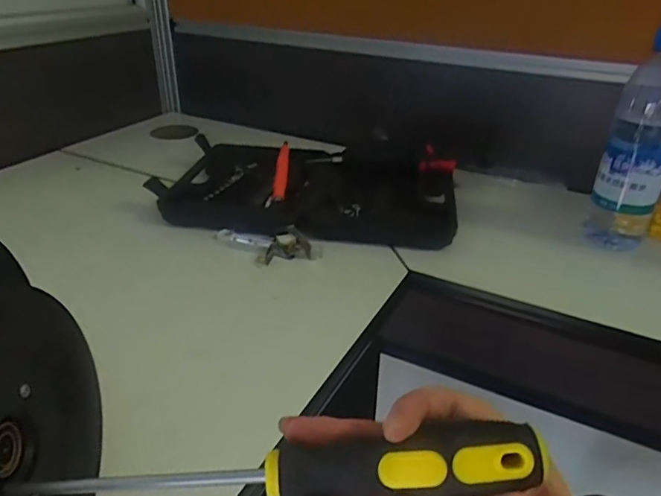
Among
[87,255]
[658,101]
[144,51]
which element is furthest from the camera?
[144,51]

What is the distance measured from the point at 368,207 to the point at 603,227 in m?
0.26

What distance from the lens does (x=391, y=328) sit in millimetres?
605

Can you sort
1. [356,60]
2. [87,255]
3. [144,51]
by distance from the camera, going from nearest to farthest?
1. [87,255]
2. [356,60]
3. [144,51]

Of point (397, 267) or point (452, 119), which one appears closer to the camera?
point (397, 267)

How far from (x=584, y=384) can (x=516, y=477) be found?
1.232ft

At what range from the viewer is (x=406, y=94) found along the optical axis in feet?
2.51

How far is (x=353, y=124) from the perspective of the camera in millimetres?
892

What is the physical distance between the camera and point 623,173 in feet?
1.71

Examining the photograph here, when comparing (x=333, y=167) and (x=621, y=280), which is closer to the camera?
(x=621, y=280)

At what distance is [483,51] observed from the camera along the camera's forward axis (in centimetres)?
67.4

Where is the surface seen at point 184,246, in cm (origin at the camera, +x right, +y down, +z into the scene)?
(-15.6, -0.2, 56.1)

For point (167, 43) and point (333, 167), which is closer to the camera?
point (333, 167)

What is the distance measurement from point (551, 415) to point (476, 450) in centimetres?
43.4

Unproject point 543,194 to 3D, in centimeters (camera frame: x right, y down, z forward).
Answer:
(28.5, -7.2, 70.0)

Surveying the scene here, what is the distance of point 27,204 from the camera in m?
0.67

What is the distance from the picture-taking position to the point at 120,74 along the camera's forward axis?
2.888 ft

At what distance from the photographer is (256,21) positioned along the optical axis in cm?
98.2

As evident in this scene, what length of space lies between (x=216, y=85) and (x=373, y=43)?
38.0cm

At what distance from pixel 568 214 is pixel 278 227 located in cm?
36.4

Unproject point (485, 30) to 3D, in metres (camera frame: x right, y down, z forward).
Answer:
(0.192, -0.269, 0.648)

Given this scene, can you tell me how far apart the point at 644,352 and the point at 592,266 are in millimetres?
114

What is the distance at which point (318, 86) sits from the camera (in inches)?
33.82
